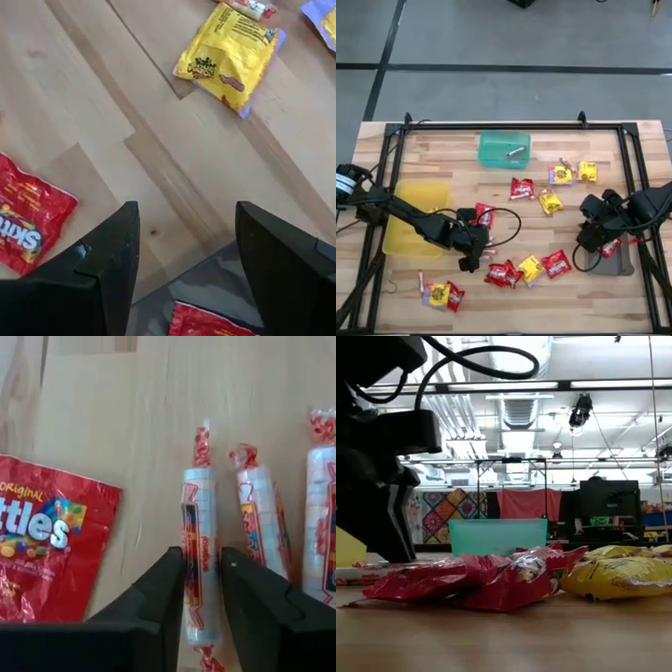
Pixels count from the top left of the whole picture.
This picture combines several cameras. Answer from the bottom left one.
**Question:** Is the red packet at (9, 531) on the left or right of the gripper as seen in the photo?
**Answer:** left

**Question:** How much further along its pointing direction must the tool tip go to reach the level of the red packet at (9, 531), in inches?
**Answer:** 0.6

